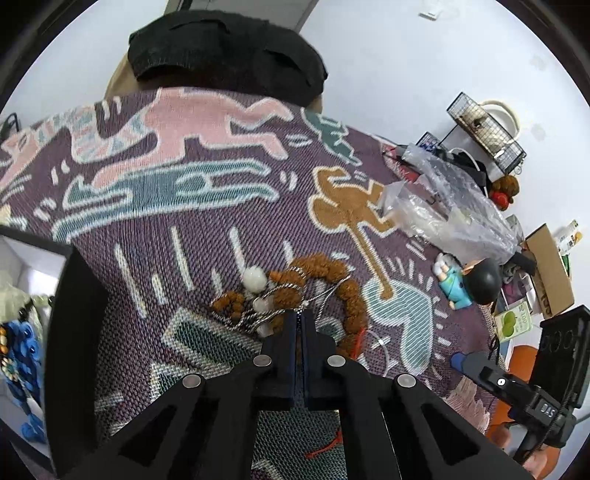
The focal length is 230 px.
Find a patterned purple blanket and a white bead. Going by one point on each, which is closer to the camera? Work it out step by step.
Patterned purple blanket: pixel (175, 189), depth ≈ 17.7 cm
White bead: pixel (254, 277), depth ≈ 15.4 cm
Depths: 15.4 < 17.7
Closer: white bead
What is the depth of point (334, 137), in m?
0.350
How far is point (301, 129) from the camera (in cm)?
31.0
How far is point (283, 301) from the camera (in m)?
0.149
